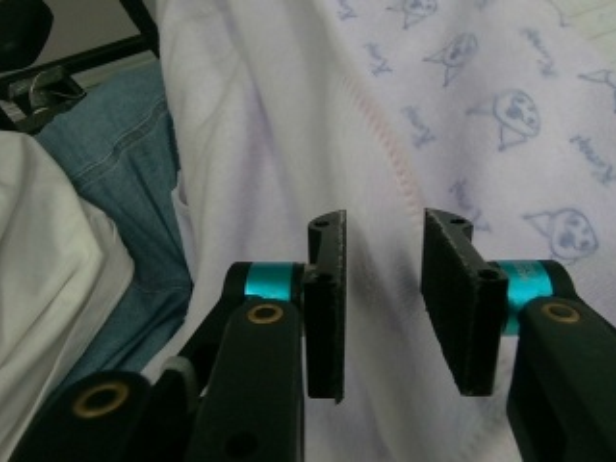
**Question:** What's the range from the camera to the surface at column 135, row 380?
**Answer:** 5.8 cm

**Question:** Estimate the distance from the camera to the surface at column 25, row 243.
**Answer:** 28.8 cm

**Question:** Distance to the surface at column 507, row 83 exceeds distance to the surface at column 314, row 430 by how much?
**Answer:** 4.7 cm

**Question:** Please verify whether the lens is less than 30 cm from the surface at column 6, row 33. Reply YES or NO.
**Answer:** NO

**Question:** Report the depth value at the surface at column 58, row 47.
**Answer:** 145.3 cm

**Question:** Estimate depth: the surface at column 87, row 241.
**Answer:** 29.8 cm

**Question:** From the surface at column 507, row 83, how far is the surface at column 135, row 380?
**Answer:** 18.4 cm

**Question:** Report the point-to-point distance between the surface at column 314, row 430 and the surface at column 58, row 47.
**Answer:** 169.9 cm

